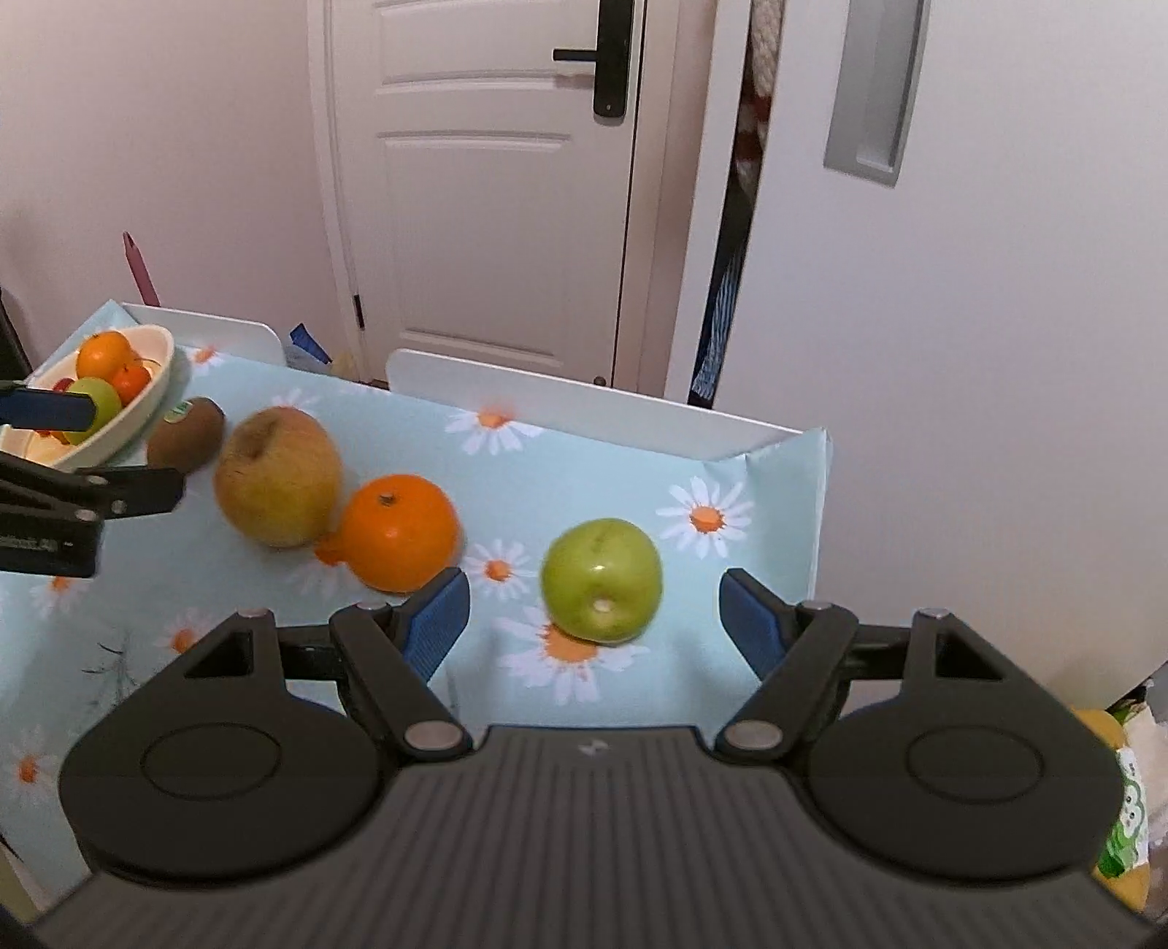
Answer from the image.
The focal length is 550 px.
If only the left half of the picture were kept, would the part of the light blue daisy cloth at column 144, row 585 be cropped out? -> no
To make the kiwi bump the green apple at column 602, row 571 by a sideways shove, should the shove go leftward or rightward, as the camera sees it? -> rightward
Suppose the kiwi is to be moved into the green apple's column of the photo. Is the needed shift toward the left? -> no
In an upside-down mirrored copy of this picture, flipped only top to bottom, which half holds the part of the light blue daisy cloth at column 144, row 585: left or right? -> left
